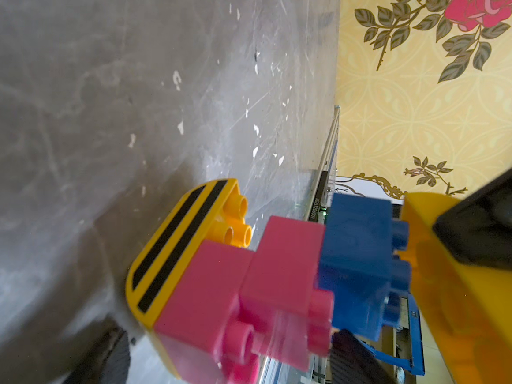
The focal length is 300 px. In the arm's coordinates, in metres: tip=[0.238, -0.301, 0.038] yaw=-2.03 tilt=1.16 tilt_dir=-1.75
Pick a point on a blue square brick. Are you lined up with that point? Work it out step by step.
Blue square brick: pixel (357, 260)
Spot straight below the gripper: (224, 345)
Gap right in the image ≈ 0.014 m
Gap up in the image ≈ 0.029 m
Image right, in the arm's axes = (cos(yaw), sin(yaw)) = (cos(-2.03), sin(-2.03)) = (-0.443, -0.896)
Image up, in the arm's axes = (-sin(yaw), cos(yaw)) = (0.896, -0.443)
Move = gap right × image right + gap up × image up = 0.014 × (-0.443, -0.896) + 0.029 × (0.896, -0.443) = (0.020, -0.025) m
Target = tip + move = (0.238, -0.301) + (0.020, -0.025) = (0.258, -0.326) m
Distance to move = √(0.020² + (-0.025)²) = 0.032 m
Lined up (within 0.02 m)? 0.032 ≥ 0.02, so no
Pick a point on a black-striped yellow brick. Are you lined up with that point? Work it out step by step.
Black-striped yellow brick: pixel (179, 238)
Spot straight below the gripper: (224, 345)
Gap right in the image ≈ 0.006 m (measured parallel to the ground, though from here the point appears left of the landing spot)
Gap up in the image ≈ 0.029 m
Image right, in the arm's axes = (cos(yaw), sin(yaw)) = (cos(-2.03), sin(-2.03)) = (-0.443, -0.896)
Image up, in the arm's axes = (-sin(yaw), cos(yaw)) = (0.896, -0.443)
Move = gap right × image right + gap up × image up = 0.006 × (-0.443, -0.896) + 0.029 × (0.896, -0.443) = (0.023, -0.018) m
Target = tip + move = (0.238, -0.301) + (0.023, -0.018) = (0.261, -0.319) m
Distance to move = √(0.023² + (-0.018)²) = 0.029 m
Lined up (within 0.02 m)? 0.029 ≥ 0.02, so no
